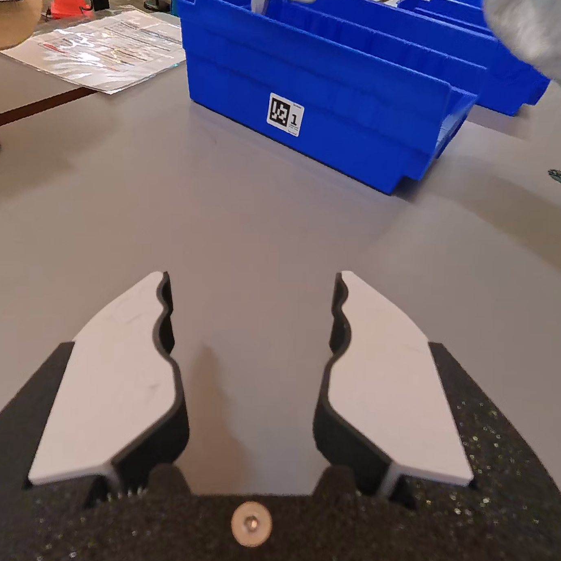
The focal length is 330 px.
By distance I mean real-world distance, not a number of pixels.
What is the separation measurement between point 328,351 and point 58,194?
0.24m

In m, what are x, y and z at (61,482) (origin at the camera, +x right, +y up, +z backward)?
(-0.039, -0.036, -0.053)

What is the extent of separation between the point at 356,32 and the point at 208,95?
21.5cm

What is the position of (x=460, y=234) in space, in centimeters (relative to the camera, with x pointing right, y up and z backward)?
(16.7, 4.2, -32.7)

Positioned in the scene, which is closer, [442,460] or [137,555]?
[137,555]

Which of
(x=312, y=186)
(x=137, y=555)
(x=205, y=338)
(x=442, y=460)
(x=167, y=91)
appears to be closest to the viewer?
(x=137, y=555)

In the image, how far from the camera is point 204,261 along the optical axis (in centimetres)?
23.9

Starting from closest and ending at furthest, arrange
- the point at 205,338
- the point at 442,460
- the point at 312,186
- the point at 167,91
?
the point at 442,460
the point at 205,338
the point at 312,186
the point at 167,91

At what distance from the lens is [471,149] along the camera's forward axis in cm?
45.7

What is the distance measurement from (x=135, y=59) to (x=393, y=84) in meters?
0.37

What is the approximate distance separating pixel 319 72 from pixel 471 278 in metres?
0.22

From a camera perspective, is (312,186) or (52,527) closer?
(52,527)

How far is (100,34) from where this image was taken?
19.13 inches

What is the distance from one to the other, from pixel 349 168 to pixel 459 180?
0.14 metres

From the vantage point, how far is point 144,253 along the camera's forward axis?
232 millimetres

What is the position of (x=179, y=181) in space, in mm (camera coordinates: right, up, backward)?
(-93, 88, -295)

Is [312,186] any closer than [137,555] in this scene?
No

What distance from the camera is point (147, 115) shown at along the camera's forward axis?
363mm

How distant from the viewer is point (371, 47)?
0.45 metres

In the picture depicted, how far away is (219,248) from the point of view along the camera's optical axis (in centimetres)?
25.1

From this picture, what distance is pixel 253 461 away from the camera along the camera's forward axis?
0.16 meters

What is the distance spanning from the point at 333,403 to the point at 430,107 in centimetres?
28.0

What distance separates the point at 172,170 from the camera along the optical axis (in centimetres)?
30.4
